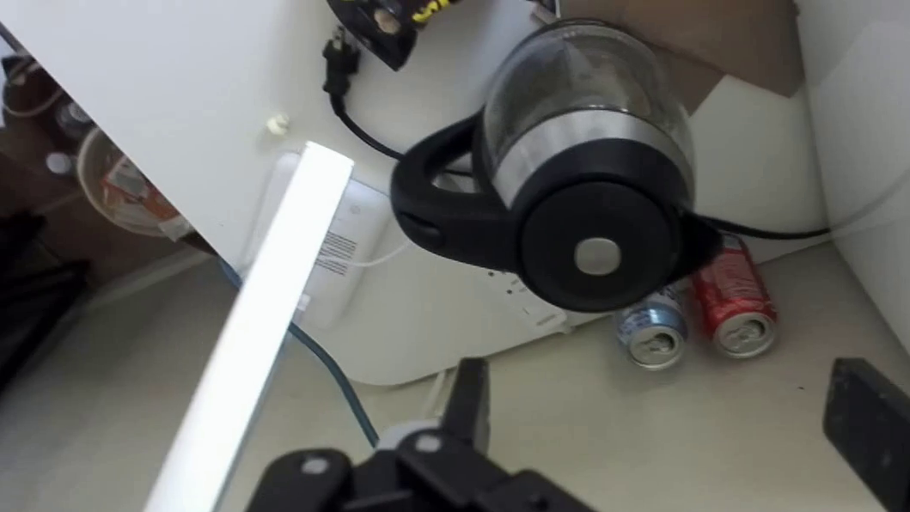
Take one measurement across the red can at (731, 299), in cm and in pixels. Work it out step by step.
Real size ≈ 6.2 cm
Edges: (698, 314), (764, 285)
Size in the image = √((764 − 698)² + (314 − 285)²) = 72 px
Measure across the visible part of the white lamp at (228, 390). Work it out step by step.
Real size ≈ 3.7 cm
Edges: (201, 378), (258, 403)
Size in the image = √((258 − 201)² + (403 − 378)²) = 62 px
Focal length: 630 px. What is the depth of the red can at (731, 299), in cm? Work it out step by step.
Depth = focal length × real size / size in the image = 630 × 6.2 / 72 = 54.2 cm
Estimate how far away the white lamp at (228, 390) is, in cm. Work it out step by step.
Depth = focal length × real size / size in the image = 630 × 3.7 / 62 = 37.6 cm
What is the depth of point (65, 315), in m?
1.51
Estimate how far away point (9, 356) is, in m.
1.36
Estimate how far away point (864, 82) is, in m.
0.40
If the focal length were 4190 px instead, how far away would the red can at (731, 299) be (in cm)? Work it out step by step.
Depth = focal length × real size / size in the image = 4190 × 6.2 / 72 = 360.8 cm
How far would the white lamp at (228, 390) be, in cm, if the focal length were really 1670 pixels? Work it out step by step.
Depth = focal length × real size / size in the image = 1670 × 3.7 / 62 = 99.7 cm
